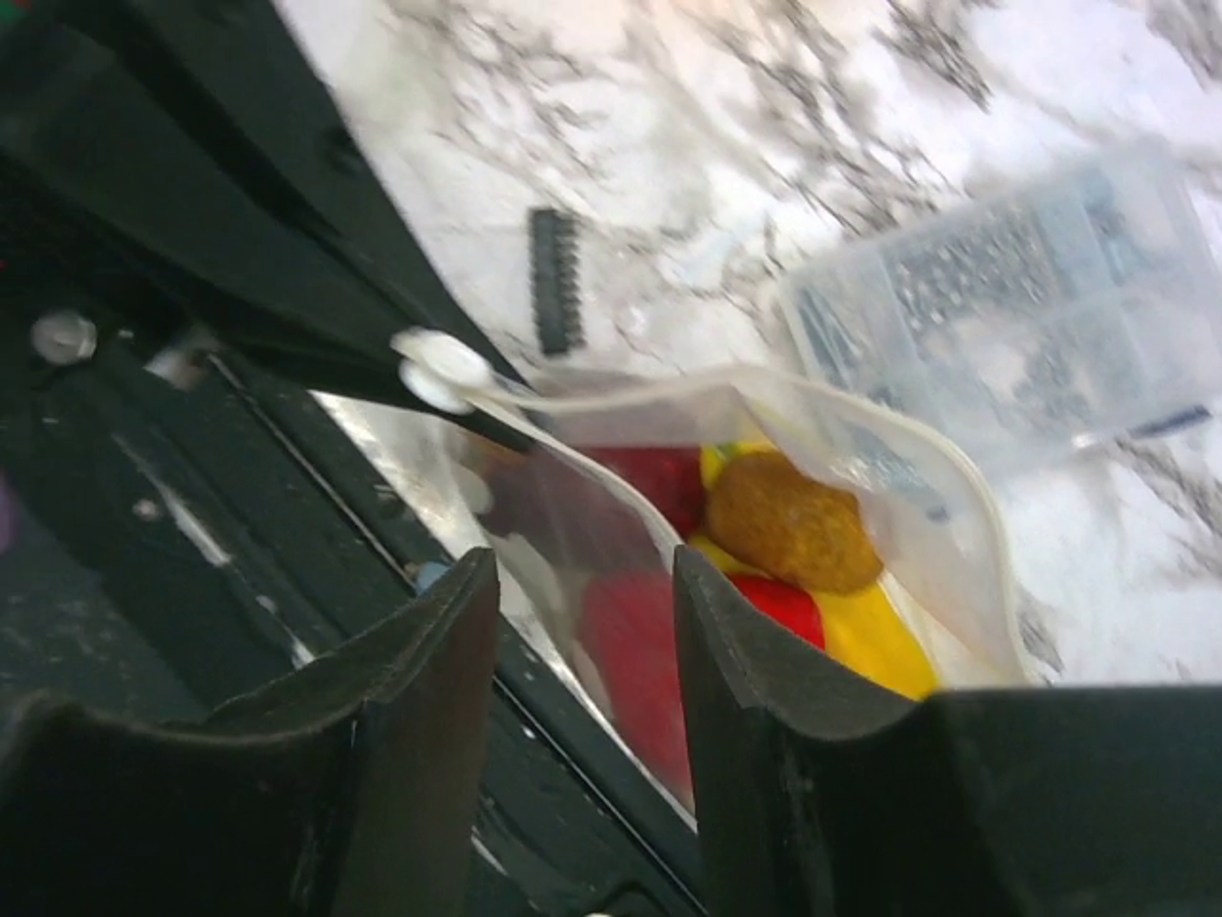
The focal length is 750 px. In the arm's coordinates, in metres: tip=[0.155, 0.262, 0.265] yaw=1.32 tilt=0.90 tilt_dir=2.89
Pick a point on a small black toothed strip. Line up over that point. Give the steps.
Small black toothed strip: pixel (554, 281)
Spot straight below the gripper: (601, 511)
Error right in the picture ≈ -0.024 m
Error up in the picture ≈ 0.121 m
Picture right, in the arm's axes = (cos(yaw), sin(yaw)) = (cos(1.32), sin(1.32)) = (0.248, 0.969)
Picture up, in the arm's axes = (-sin(yaw), cos(yaw)) = (-0.969, 0.248)
Move = error right · picture right + error up · picture up = -0.024 · (0.248, 0.969) + 0.121 · (-0.969, 0.248) = (-0.123, 0.007) m
Target = tip + move = (0.155, 0.262) + (-0.123, 0.007) = (0.032, 0.269) m
Distance to move = √((-0.123)² + 0.007²) = 0.123 m
Lined up before the move (within 0.02 m)? 0.123 ≥ 0.02, so no
